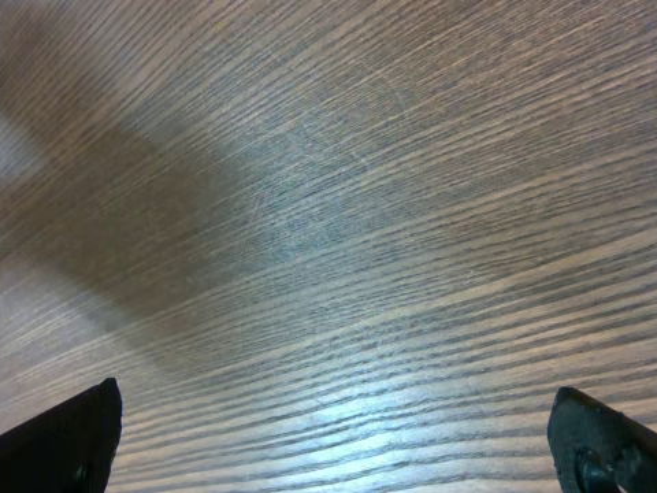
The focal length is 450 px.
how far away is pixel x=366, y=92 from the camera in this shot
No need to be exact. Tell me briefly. Estimated at 15 cm.
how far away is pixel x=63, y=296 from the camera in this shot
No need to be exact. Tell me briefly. Estimated at 25 cm.
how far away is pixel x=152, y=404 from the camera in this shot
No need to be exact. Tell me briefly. Estimated at 24 cm.
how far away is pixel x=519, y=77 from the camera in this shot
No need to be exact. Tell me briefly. Estimated at 13 cm.
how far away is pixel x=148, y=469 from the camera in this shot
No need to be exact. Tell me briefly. Estimated at 25 cm.
